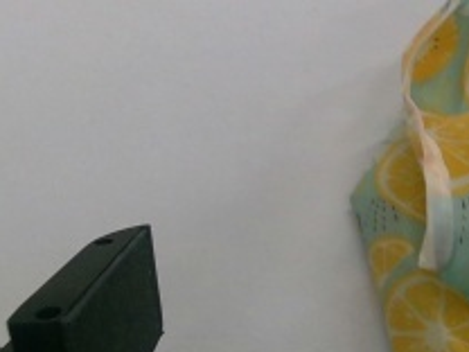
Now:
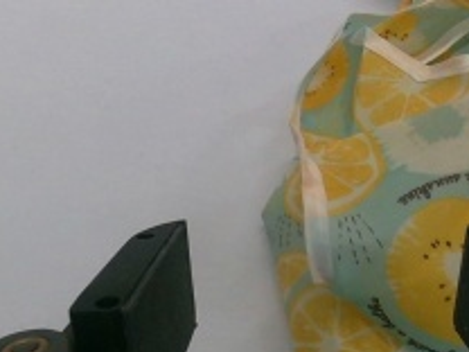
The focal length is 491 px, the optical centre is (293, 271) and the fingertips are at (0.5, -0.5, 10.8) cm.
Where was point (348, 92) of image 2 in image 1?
[457, 67]
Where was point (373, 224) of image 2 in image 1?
out of view
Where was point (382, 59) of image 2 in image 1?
out of view
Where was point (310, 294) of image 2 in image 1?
[411, 281]
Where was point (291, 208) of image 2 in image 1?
[385, 192]
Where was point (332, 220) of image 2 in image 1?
[456, 199]
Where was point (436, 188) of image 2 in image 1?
out of view
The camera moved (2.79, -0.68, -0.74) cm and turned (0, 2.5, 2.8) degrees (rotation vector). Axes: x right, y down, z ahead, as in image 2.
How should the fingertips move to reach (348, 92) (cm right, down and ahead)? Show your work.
Same point in image 1: (457, 67)
Lens distortion: small
Without the rotation = (457, 67) rotated by (0, -2.5, -2.8) degrees = (424, 63)
Shift in x = 424 - 348 = 76 px
Pixels from centre = 424 - 293 = 131 px
Depth = (focal length · move right - pixels from centre · move ahead) / shift = (491 · 2.79 - 131 · (-0.74)) / 76 = (1369.89 - (-96.94)) / 76 = 1466.83 / 76 = 19.3 cm
Right of the camera = (x - centre x) · depth / focal length = (348 - 293) · 19.3 / 491 = 2.2 cm
Down from the camera = (y - centre y) · depth / focal length = (92 - 271) · 19.3 / 491 = -7.0 cm
Offset = (right, down, depth) - fingertips = (2.2, -7.0, 19.3) - (0.5, -0.5, 10.8) = (1.7, -6.5, 8.5) cm
Between the fingers? no
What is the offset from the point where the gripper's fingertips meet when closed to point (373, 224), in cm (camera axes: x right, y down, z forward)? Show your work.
Same point in image 1: out of view, so can't triangulate
Depth by eye ≈ 15.2 cm
Right of the camera = (x - centre x) · depth / focal length = (373 - 293) · 15.2 / 491 = 2.5 cm
Down from the camera = (y - centre y) · depth / focal length = (224 - 271) · 15.2 / 491 = -1.5 cm
Offset = (right, down, depth) - fingertips = (2.5, -1.5, 15.2) - (0.5, -0.5, 10.8) = (2.0, -1.0, 4.4) cm
Between the fingers? no
